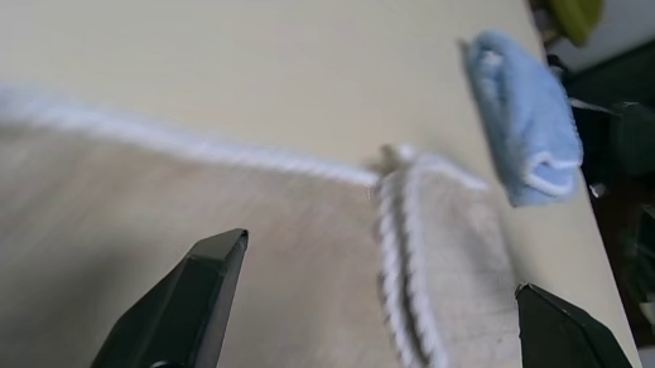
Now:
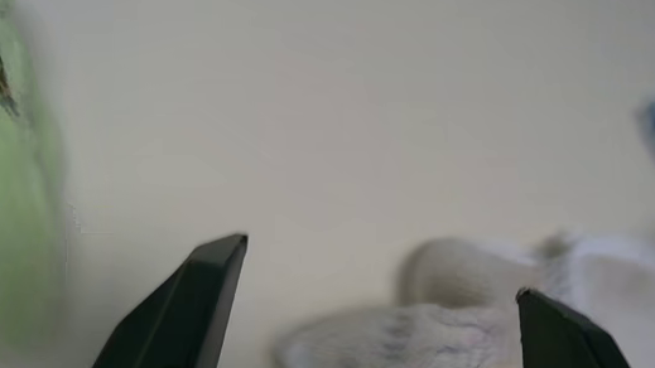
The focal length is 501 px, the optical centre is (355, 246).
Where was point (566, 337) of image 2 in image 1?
on the gripper
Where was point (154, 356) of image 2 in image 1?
on the gripper
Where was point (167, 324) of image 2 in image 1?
on the gripper
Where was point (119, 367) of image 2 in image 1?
on the gripper
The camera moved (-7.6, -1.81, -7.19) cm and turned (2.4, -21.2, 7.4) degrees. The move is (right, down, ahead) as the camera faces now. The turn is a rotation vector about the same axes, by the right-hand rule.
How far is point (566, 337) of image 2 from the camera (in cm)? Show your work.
Match in image 1: it moves with the camera, so can't triangulate
Depth by eye: about 10.7 cm
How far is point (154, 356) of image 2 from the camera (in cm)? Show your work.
Match in image 1: it moves with the camera, so can't triangulate
Depth by eye: about 7.9 cm
